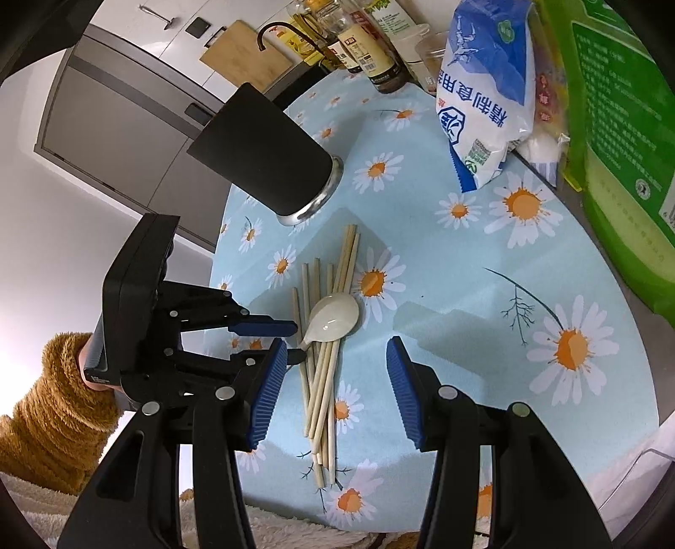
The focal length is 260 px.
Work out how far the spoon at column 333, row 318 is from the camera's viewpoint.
0.199 metres
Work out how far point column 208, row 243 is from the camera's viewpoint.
1.674 metres
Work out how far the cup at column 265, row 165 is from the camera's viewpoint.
0.251 metres
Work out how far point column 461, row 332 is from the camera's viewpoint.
0.147 metres
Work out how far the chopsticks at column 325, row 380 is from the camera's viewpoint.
0.196 metres
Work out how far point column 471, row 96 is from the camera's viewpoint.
0.145 metres
